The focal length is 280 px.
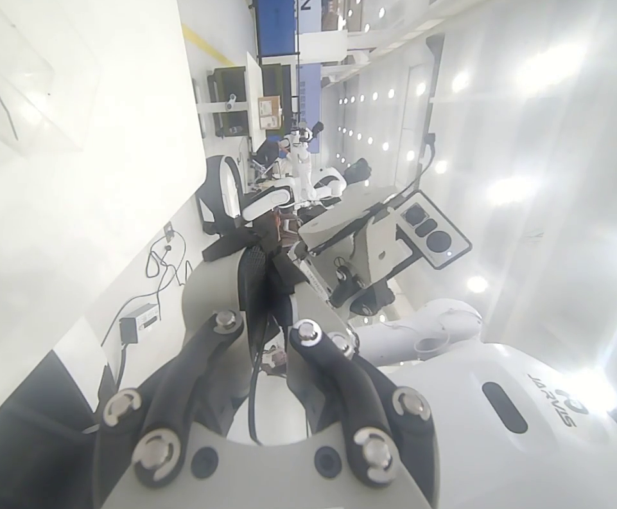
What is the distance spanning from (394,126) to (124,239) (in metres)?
6.959

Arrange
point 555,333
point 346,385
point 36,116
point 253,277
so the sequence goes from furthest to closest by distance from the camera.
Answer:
point 555,333 > point 36,116 > point 253,277 > point 346,385

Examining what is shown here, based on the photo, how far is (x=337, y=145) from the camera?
6545 millimetres

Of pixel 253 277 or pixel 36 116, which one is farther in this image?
pixel 36 116

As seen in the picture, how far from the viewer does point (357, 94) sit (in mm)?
6455

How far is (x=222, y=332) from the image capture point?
0.088 meters

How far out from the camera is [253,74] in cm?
198.5

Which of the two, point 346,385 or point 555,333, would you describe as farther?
point 555,333

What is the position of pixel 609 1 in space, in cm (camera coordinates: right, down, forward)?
(327.0, -279.0, 365.2)

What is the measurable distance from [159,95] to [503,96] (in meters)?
5.464

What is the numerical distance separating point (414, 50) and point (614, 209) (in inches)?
163.67

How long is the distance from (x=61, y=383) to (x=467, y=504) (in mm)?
725

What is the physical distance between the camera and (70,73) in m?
0.251

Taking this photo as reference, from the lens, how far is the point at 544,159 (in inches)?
166.63

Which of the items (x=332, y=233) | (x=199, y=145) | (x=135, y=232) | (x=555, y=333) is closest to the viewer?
(x=332, y=233)

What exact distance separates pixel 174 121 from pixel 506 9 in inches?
229.14

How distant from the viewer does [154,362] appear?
153.2cm

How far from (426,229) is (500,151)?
5.369m

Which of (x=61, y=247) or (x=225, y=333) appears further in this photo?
(x=61, y=247)

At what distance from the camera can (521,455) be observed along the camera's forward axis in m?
0.362

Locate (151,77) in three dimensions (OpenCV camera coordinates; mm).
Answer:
(-242, -270, 413)

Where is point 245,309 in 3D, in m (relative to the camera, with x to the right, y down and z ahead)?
(-0.024, 0.021, 0.104)

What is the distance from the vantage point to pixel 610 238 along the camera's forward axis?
379.3 cm
